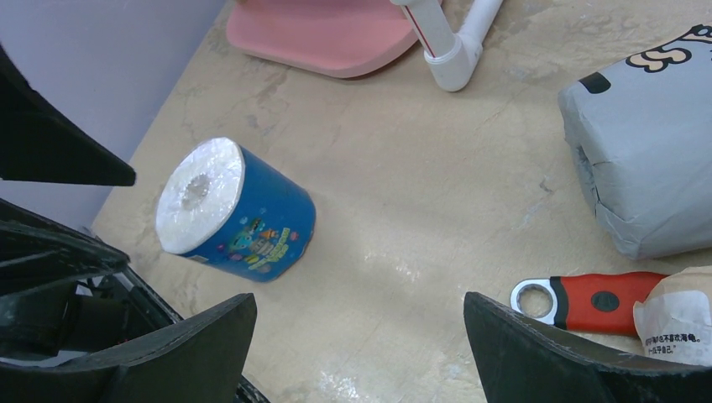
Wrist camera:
(1) To push the blue printed roll at [236, 214] off the farther of the photo's left and right edges, which side of it do I poke, right or left?
Solution: left
(2) As a shutter curtain closes across the frame starting from the right, which is hidden last, the grey-wrapped paper towel roll at [636, 108] or the blue printed roll at [236, 214]?
Solution: the blue printed roll
(3) After exchanging the two side halves of this picture, would the right half contain the grey-wrapped paper towel roll at [636, 108]?
Solution: no
(4) If a sonar at the camera pinged, whose echo would come back first, the grey-wrapped paper towel roll at [636, 108] or the blue printed roll at [236, 214]?
Solution: the grey-wrapped paper towel roll
(5) Measuring distance in pixels from the image's bottom edge, which of the grey-wrapped paper towel roll at [636, 108] or the blue printed roll at [236, 214] is farther?
Solution: the grey-wrapped paper towel roll
(6) If y increases upward from the bottom of the image, is the y of the grey-wrapped paper towel roll at [636, 108] minus the y of the blue printed roll at [236, 214] negative or positive?
Solution: positive
